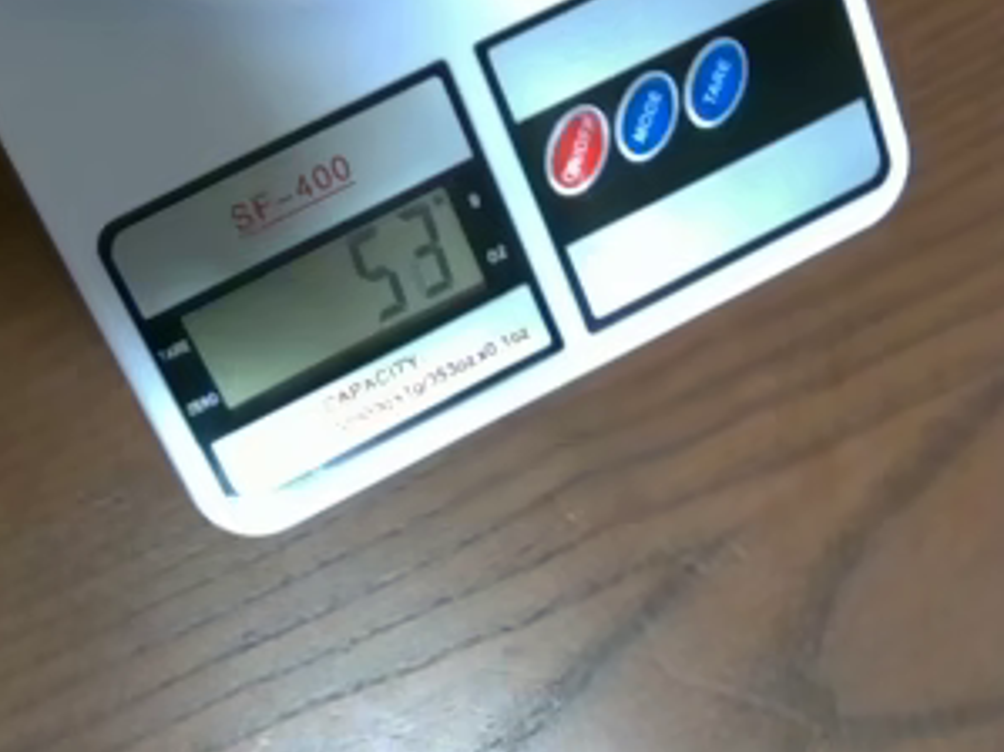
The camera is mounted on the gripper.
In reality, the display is 2 cm wide.
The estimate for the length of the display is 5 cm.
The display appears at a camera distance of 19 cm.
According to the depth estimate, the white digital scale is 19 cm from the camera.
